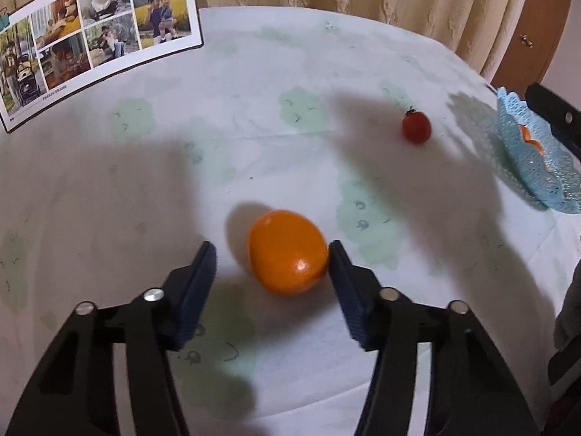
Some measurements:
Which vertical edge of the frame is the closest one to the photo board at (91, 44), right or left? left
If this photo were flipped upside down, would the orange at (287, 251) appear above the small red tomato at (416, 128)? yes
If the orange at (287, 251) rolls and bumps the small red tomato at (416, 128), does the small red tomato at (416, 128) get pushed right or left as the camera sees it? right
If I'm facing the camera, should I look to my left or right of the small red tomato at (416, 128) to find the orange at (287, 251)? right
